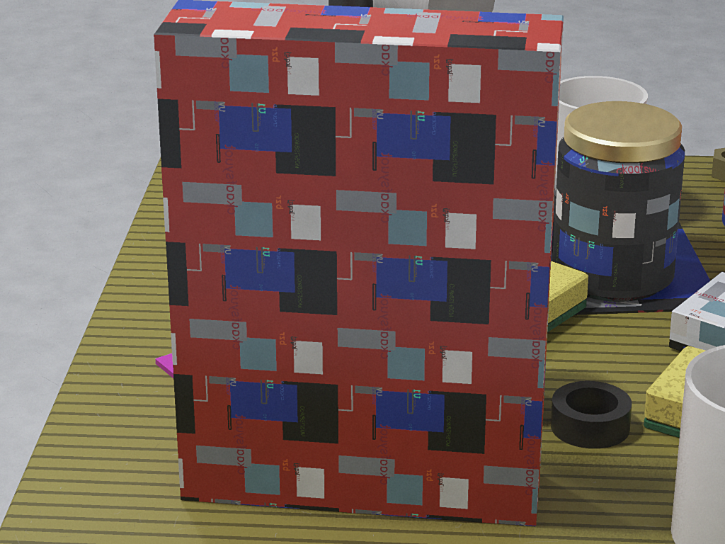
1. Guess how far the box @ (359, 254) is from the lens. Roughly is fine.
About 938 millimeters.
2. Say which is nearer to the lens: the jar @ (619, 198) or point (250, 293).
Point (250, 293) is nearer.
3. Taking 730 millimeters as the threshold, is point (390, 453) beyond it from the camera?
Yes.
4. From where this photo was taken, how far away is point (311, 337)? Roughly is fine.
Close to 965 millimeters.
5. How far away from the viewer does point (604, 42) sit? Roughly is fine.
3699 millimeters or so.
